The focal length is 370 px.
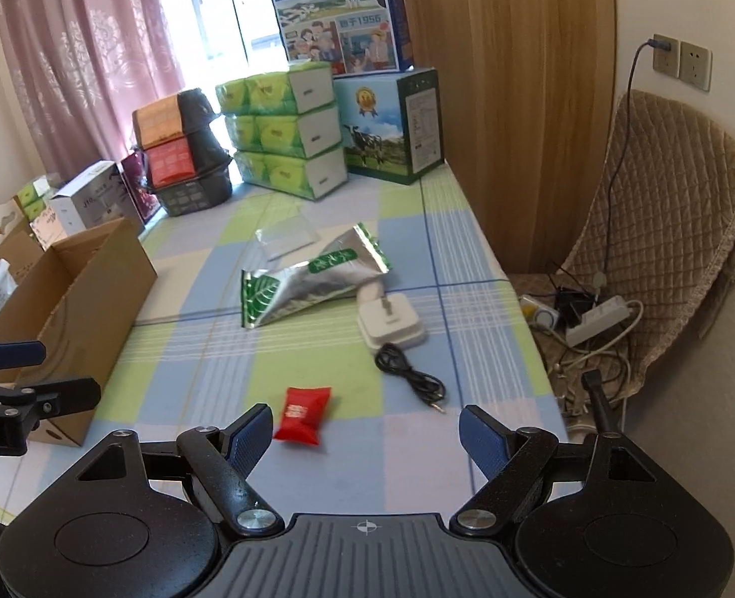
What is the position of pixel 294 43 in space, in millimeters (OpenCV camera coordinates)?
(-136, -486, 585)

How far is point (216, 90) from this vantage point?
0.65 metres

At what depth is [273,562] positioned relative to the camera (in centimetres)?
4.5

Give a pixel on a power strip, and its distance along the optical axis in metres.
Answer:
(601,320), 0.666 metres

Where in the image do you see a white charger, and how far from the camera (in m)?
[391, 325], 0.392 m

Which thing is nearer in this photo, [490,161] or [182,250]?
[182,250]

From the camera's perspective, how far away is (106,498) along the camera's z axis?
51 mm

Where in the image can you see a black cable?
[411,375]

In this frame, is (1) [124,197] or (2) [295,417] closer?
(2) [295,417]

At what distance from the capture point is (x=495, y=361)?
0.37 metres

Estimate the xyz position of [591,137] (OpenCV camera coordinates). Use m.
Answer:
(0.560, -0.414, 0.763)

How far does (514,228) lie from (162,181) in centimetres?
86.6

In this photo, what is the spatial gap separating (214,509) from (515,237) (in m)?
1.03

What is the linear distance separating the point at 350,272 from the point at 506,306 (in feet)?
0.63

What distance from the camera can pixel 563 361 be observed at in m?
0.70

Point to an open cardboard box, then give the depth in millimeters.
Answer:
(74,285), 375 millimeters

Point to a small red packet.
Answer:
[303,414]

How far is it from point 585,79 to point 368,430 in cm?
88.4

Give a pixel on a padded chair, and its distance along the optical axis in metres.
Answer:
(668, 214), 0.528 metres

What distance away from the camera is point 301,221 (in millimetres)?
632

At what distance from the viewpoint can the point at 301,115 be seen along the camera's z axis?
0.57 metres

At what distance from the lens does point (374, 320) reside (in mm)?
401
